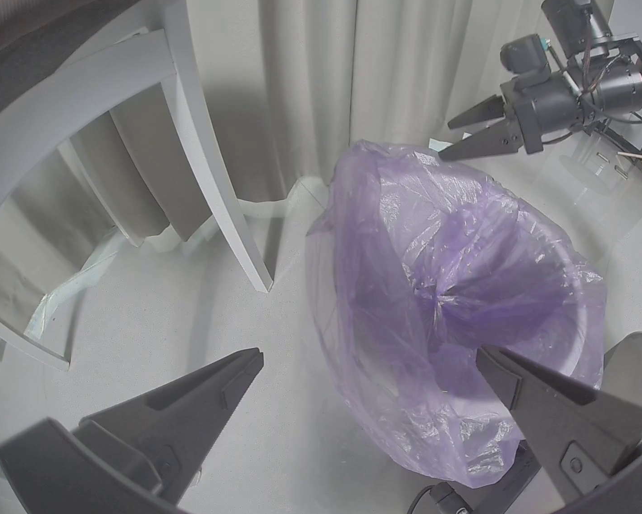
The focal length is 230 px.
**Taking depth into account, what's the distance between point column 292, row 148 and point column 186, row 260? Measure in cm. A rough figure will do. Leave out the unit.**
33

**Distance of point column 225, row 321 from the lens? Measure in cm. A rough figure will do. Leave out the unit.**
39

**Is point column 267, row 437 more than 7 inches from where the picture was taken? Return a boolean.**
true

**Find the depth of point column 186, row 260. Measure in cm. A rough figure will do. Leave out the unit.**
48

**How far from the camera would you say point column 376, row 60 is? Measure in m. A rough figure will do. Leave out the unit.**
0.36

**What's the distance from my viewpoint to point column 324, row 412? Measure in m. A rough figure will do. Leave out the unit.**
0.30

